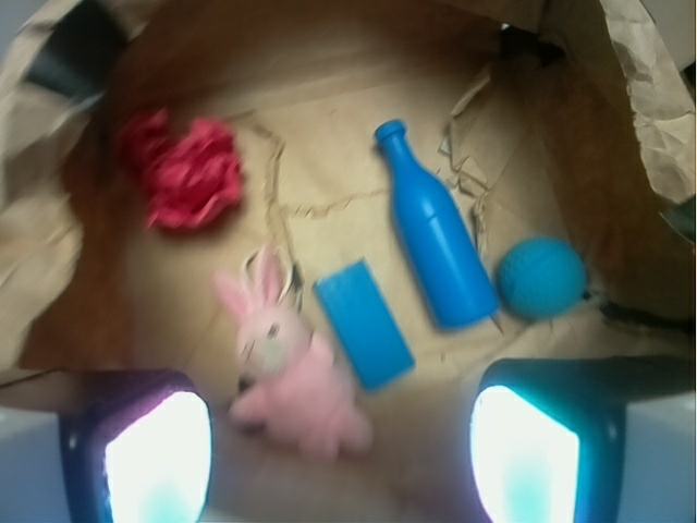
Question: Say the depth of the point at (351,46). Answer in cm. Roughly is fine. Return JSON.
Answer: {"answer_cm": 20}

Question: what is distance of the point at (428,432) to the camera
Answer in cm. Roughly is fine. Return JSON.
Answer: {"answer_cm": 19}

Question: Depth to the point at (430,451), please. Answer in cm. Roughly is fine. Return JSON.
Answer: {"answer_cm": 19}

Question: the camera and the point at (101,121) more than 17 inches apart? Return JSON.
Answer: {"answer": false}

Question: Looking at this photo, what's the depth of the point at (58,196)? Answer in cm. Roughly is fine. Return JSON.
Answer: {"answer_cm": 11}

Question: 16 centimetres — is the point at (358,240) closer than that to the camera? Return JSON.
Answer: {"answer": false}

